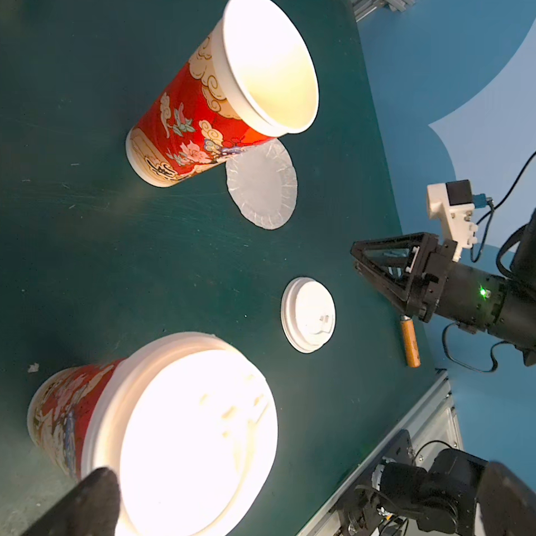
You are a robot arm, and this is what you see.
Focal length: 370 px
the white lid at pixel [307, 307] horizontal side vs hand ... right
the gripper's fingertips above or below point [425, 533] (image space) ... above
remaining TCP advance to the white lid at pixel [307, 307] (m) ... 0.33
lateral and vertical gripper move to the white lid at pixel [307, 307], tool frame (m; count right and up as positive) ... 0.01, -0.18
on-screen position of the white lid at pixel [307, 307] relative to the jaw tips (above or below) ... above
